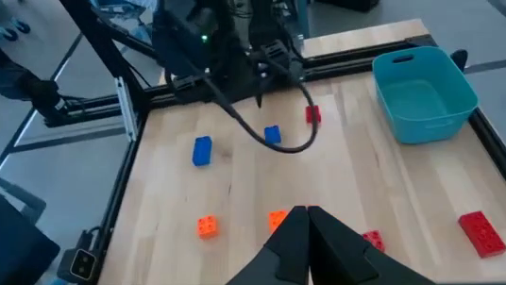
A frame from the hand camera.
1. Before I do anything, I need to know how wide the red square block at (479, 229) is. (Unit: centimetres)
3.8 cm
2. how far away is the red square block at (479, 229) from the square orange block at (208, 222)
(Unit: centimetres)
43.3 cm
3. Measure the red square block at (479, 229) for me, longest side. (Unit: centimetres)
6.7 cm
